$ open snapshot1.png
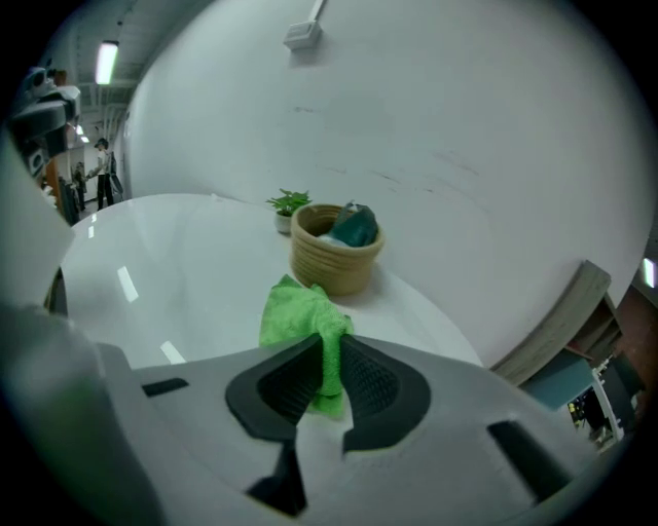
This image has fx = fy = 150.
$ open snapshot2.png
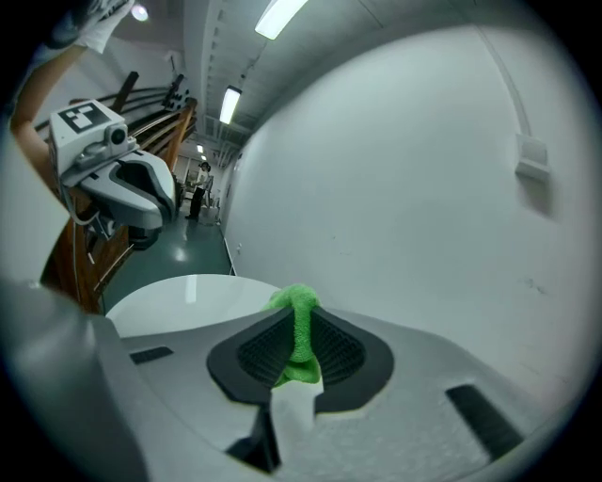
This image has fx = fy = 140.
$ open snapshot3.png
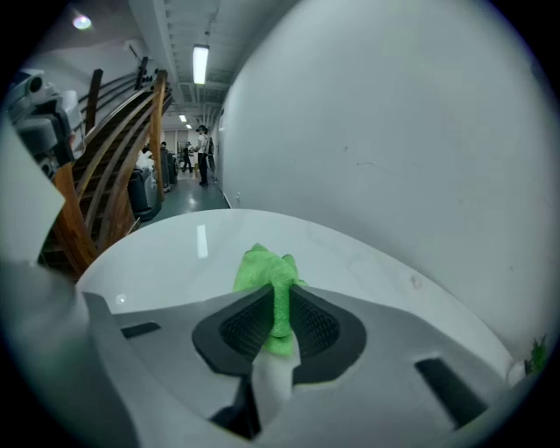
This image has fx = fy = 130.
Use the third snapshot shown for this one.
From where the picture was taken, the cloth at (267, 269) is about 119 millimetres away.
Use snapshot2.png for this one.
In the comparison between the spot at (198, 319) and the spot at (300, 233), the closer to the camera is the spot at (198, 319).
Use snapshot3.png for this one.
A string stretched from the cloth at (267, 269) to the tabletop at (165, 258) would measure 181 millimetres.
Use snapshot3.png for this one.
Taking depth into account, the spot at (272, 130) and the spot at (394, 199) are 719 millimetres apart.
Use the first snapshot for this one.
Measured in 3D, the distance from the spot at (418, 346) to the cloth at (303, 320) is 156 millimetres.
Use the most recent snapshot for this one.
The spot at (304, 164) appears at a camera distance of 503 millimetres.
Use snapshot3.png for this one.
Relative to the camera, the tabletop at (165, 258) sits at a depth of 167 millimetres.
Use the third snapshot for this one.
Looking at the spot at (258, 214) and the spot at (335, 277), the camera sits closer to the spot at (335, 277).
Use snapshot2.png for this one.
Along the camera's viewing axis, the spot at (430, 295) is 251 millimetres out.
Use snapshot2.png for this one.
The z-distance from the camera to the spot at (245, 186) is 1752 millimetres.
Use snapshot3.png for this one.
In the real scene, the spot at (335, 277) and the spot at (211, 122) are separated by 5405 millimetres, point to point.
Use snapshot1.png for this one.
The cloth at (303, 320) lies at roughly 126 millimetres from the camera.
